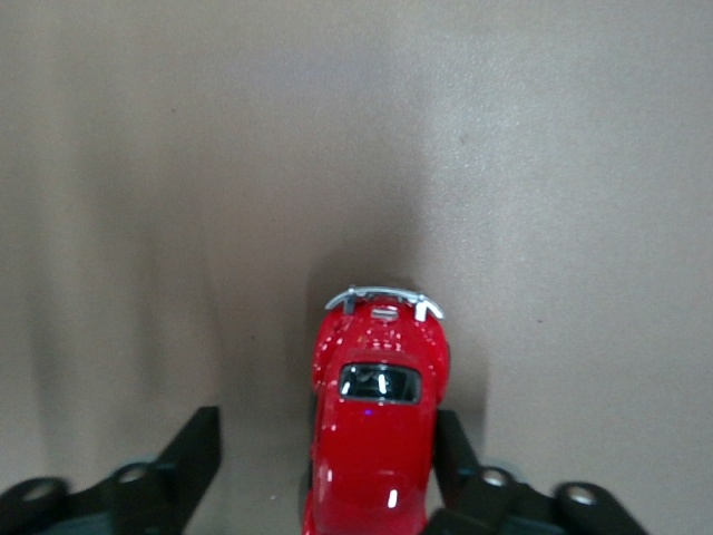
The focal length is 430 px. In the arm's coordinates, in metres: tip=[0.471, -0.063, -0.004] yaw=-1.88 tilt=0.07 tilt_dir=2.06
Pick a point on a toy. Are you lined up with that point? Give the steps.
Toy: at (382, 359)
Going straight down, the gripper lands at: (330, 426)
Offset right in the picture ≈ 0.019 m
Offset up in the picture ≈ 0.039 m
Picture right, in the arm's axes = (cos(yaw), sin(yaw)) = (cos(-1.88), sin(-1.88)) = (-0.304, -0.953)
Picture up, in the arm's axes = (-sin(yaw), cos(yaw)) = (0.953, -0.304)
Move = offset right × picture right + offset up × picture up = 0.019 × (-0.304, -0.953) + 0.039 × (0.953, -0.304) = (0.031, -0.030) m
New position = tip + move = (0.471, -0.063) + (0.031, -0.030) = (0.502, -0.093) m
Distance to move = √(0.031² + (-0.030)²) = 0.043 m
Lined up (within 0.02 m)? 0.043 ≥ 0.02, so no
